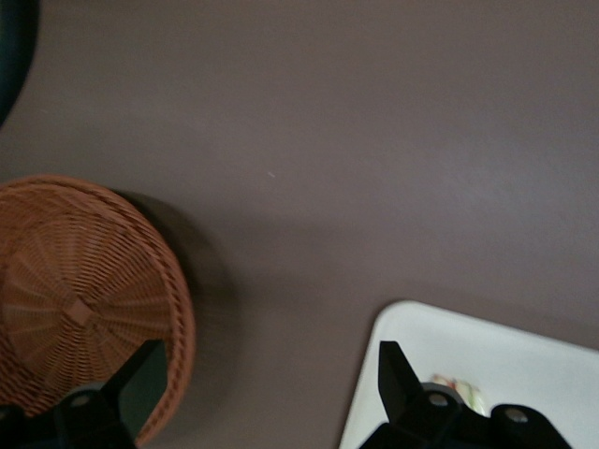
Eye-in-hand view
* **the basket at pixel (75, 298) minus the tray at pixel (505, 365) depth:** 0.05m
* **foreground pick, point (412, 427) vs point (375, 323):** point (412, 427)
* **point (52, 247) distance from lens:** 0.39m
